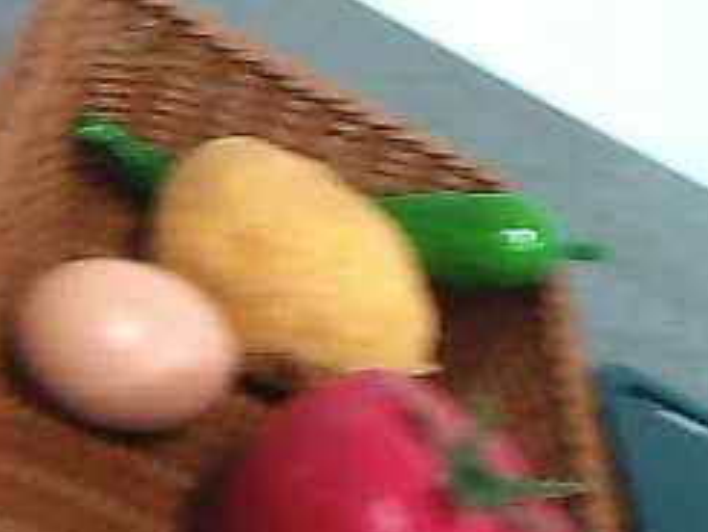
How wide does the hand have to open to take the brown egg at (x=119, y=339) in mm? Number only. 58
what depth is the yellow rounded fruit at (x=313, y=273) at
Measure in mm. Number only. 364
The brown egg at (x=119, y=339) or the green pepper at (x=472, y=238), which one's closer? brown egg
